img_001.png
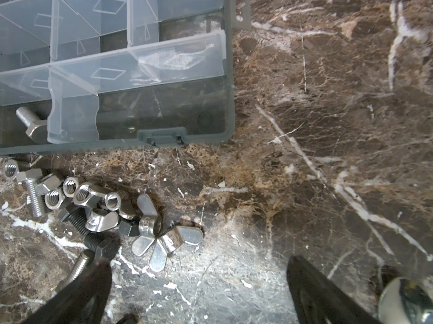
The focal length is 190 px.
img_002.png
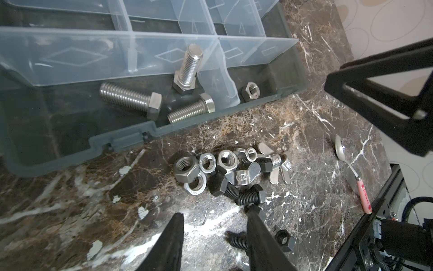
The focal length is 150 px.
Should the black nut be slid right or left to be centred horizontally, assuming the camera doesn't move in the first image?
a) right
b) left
a) right
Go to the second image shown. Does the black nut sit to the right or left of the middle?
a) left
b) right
b) right
